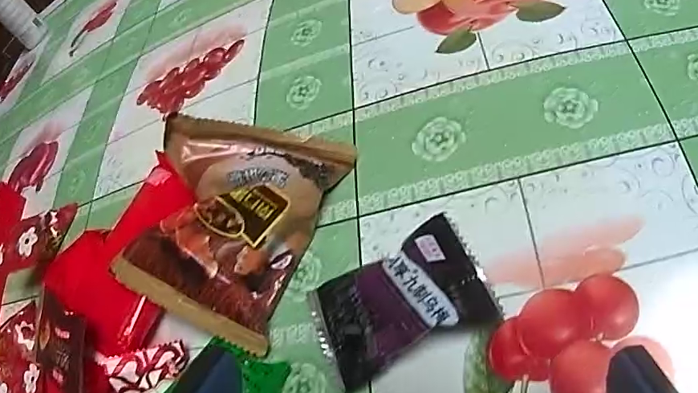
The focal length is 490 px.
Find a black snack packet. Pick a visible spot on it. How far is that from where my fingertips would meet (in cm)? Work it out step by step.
Where the fingertips would meet: pixel (425, 350), depth: about 12.9 cm
Black snack packet: pixel (378, 308), depth: about 17.0 cm
Ahead = object depth - fingertip depth = 17.0 - 12.9 = 4.1 cm
Right of the fingertips: about -1.6 cm
Down from the fingertips: about -0.4 cm
Distance = sqrt(ahead^2 + right^2 + down^2) = sqrt(4.1^2 + (-1.6)^2 + (-0.4)^2) = 4.4 cm
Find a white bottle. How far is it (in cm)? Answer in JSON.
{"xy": [30, 25], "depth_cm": 48.5}
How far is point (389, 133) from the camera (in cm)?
22.3
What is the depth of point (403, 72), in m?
0.239
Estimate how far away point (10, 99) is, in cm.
45.0
